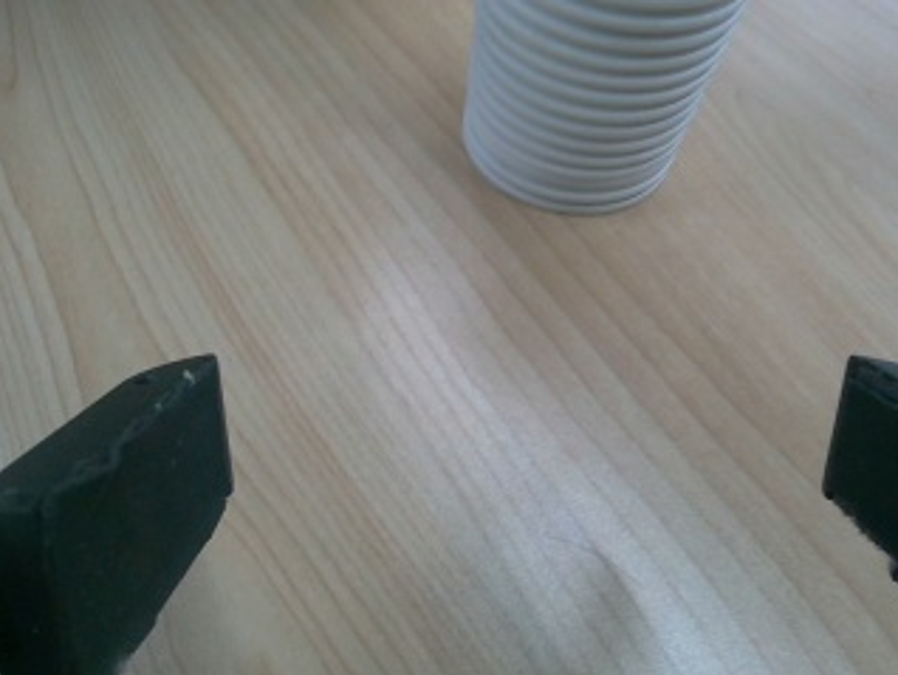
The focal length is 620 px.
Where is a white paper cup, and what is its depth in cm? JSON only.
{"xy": [588, 72], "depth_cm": 15.4}
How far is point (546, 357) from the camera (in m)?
0.170
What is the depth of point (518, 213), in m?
0.197
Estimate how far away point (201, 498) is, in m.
0.077
